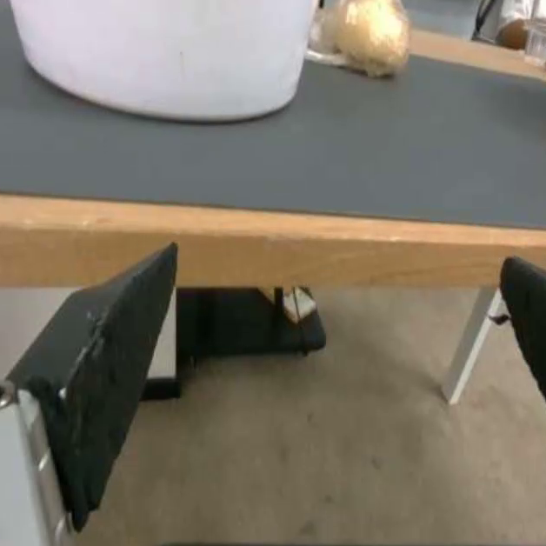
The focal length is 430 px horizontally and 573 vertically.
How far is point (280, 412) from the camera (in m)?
1.157
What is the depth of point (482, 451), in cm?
119.9
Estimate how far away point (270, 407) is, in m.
1.161
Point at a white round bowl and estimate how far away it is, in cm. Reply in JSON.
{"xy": [164, 30], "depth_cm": 22.9}
